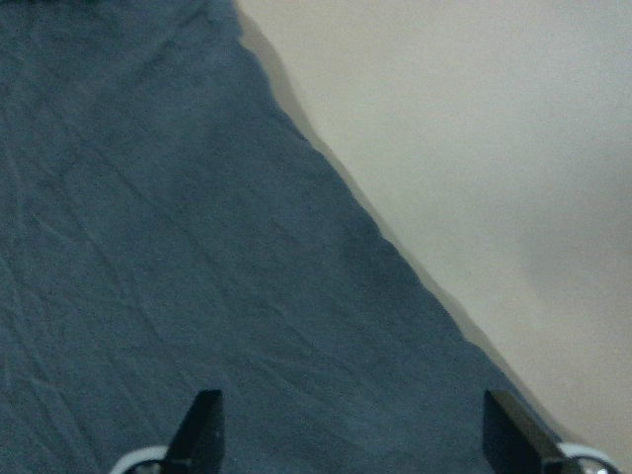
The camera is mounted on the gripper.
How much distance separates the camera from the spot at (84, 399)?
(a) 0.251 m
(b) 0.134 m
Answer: (a) 0.251 m
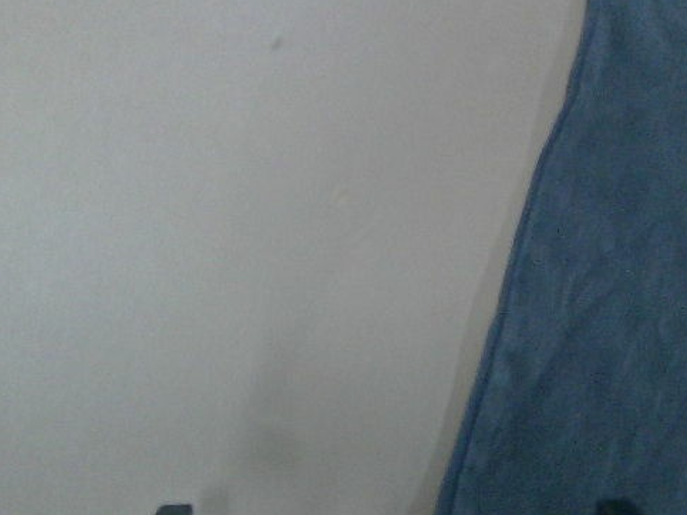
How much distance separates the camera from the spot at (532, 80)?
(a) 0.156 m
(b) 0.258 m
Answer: (b) 0.258 m
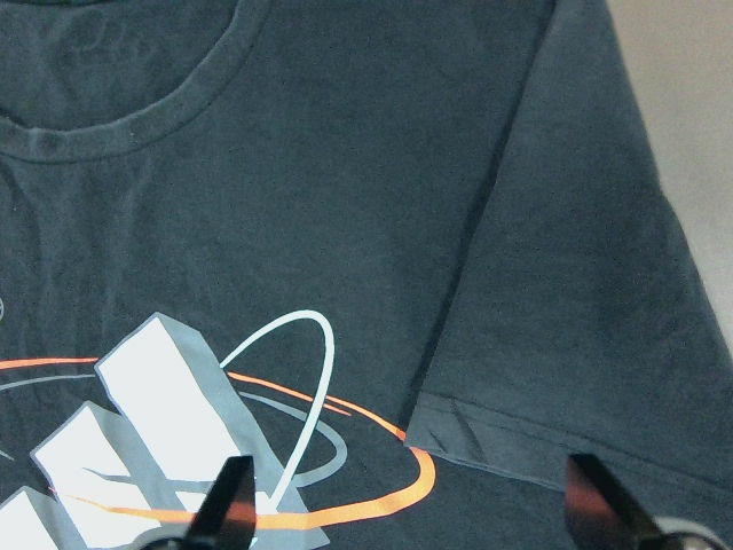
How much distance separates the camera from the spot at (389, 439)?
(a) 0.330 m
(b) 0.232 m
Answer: (b) 0.232 m
